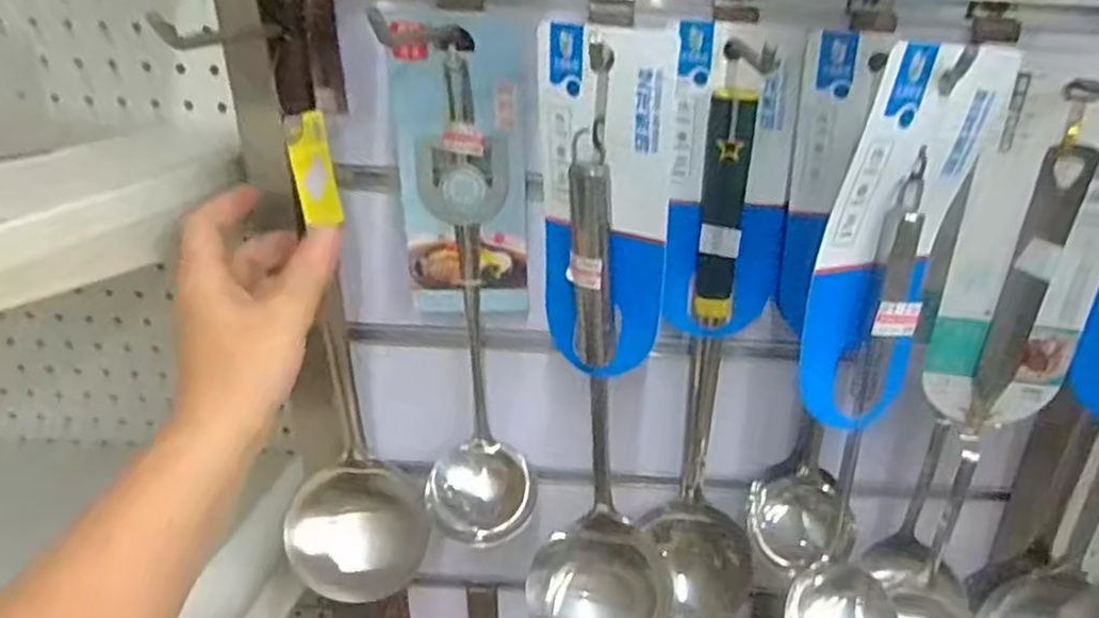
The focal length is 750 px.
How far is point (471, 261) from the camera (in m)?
0.419
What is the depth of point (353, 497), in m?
0.426
